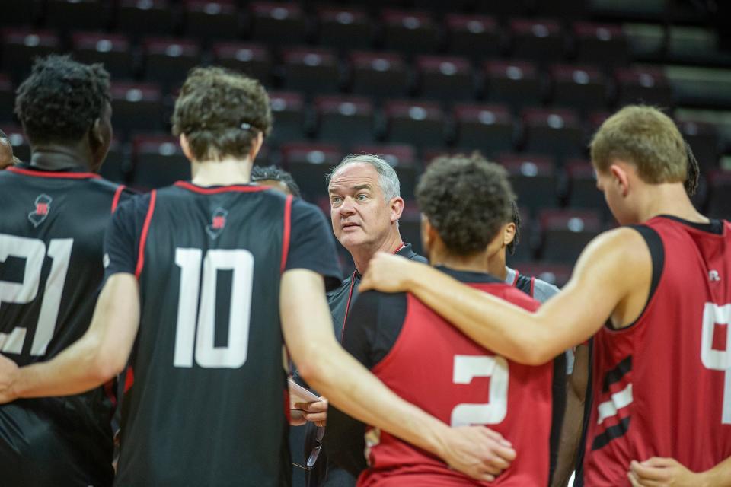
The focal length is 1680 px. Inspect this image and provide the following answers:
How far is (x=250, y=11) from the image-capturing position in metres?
21.5

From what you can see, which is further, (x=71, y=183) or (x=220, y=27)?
(x=220, y=27)

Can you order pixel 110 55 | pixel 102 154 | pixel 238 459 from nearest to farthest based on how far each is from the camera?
pixel 238 459
pixel 102 154
pixel 110 55

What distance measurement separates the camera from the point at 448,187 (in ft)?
14.9

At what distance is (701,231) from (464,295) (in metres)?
0.93

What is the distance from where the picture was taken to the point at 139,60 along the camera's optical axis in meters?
19.4

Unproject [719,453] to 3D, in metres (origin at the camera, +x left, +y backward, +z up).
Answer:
(-1.02, -4.85, -0.61)

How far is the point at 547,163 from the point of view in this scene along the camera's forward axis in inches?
696

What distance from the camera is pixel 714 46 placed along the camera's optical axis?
80.3ft

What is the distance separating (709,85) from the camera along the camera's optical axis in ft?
76.2

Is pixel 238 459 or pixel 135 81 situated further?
pixel 135 81

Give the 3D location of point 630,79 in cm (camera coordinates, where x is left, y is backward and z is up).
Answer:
(-328, -2077, 203)

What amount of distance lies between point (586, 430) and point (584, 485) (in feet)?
0.61

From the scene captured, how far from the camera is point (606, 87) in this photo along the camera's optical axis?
20750mm

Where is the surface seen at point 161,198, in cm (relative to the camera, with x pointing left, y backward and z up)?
(57, -467, 13)

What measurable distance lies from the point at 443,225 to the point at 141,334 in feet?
2.85

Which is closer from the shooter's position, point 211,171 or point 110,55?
point 211,171

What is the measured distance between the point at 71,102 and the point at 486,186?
52.1 inches

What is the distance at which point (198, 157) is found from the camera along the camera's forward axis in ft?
15.6

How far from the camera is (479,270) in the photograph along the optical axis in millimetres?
4668

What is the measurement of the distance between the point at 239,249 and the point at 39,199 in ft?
2.49

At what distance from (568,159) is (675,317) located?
13.9m

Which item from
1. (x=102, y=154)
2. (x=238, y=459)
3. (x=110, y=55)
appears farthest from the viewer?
(x=110, y=55)
